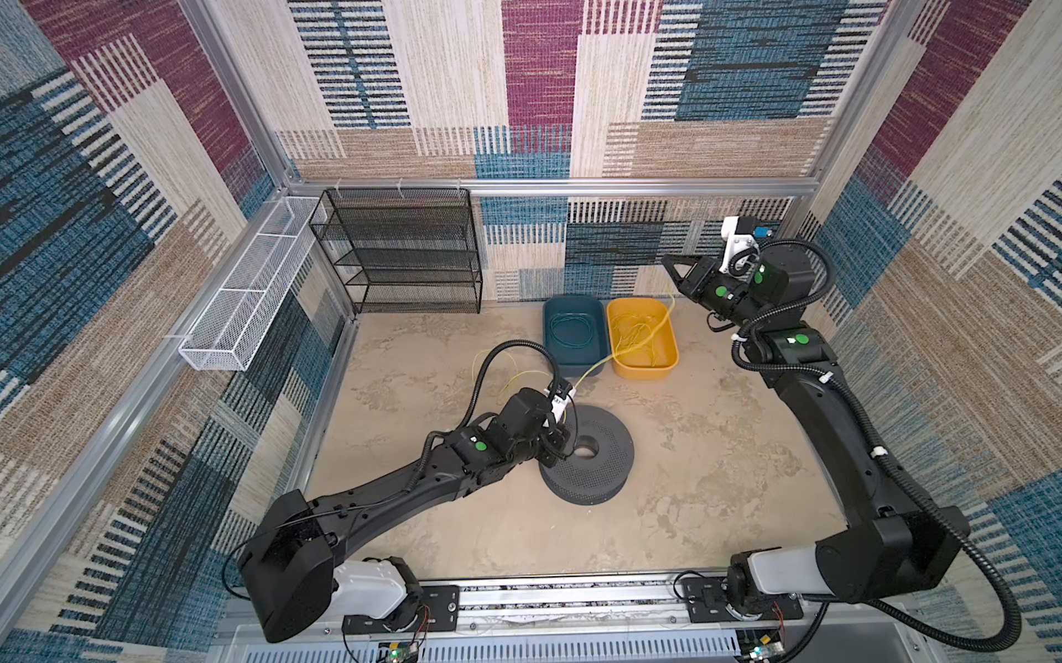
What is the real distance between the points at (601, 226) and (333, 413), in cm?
82.0
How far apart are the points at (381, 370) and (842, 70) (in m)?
1.20
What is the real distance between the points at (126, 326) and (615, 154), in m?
0.92
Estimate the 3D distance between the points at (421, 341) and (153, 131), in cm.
66.6
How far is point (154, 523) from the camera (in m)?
0.62
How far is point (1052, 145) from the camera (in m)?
0.54
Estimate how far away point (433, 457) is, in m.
0.54
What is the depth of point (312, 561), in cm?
39.6
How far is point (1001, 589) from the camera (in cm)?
35.0
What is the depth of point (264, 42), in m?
0.76
